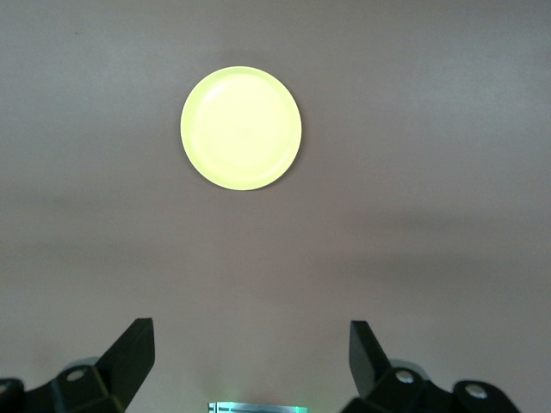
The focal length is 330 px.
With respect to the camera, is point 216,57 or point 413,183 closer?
point 216,57

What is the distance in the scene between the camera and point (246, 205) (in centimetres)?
54.7

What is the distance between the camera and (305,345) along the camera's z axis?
1.983ft

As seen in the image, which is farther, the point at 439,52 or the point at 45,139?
the point at 45,139

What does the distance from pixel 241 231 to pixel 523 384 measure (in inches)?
23.11

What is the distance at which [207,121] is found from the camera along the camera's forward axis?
51.4 centimetres

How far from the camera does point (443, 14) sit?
472mm

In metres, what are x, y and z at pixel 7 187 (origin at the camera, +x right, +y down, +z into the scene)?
(-0.452, -0.035, 0.551)

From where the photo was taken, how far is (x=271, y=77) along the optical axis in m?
0.486

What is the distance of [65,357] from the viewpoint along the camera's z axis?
24.66 inches

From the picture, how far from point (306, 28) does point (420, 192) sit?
0.306 m

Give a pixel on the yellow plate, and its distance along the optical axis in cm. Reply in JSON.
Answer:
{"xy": [241, 128], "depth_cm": 51.6}

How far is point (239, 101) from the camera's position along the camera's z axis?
1.657 feet

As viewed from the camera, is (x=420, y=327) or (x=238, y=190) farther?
(x=420, y=327)

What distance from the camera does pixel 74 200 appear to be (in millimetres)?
553

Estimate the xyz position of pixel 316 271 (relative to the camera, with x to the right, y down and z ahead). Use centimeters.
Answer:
(6.6, 10.9, 57.0)

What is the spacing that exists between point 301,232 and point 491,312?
36.3 centimetres

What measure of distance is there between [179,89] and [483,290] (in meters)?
0.602
